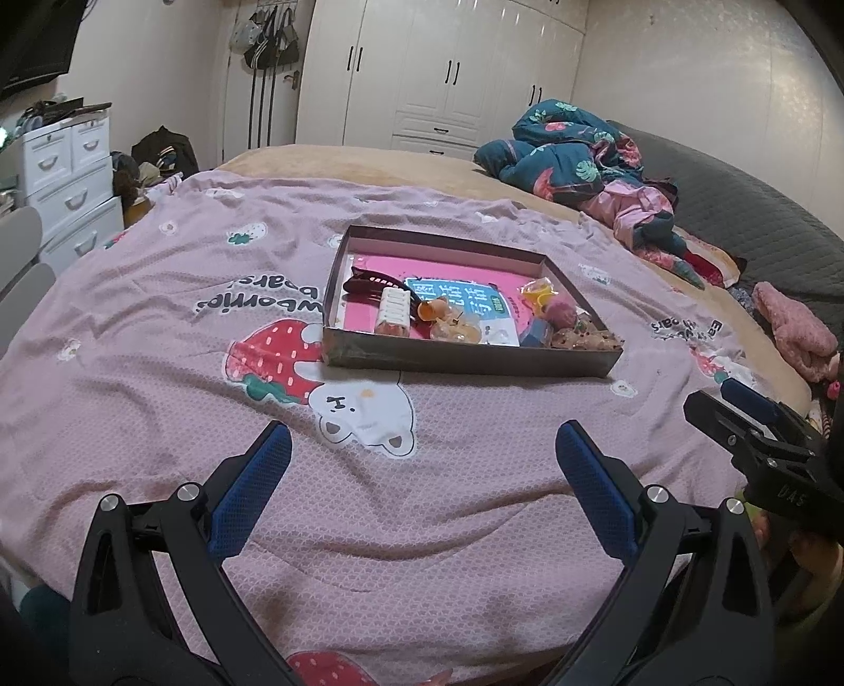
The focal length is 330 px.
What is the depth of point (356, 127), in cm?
220.5
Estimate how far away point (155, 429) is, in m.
0.163
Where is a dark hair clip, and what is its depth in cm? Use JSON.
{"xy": [370, 283], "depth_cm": 33.3}
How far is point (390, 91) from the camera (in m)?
2.052
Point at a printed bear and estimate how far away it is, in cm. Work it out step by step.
Location: (364, 417)
Edge pixels: (309, 405), (413, 416)
Size in pixels = √((413 - 309)² + (416 - 405)²) = 105 px
Real size ≈ 7.7 cm
Distance from the camera = focal length × real size / size in pixels = 330 × 7.7 / 105 = 24.2 cm
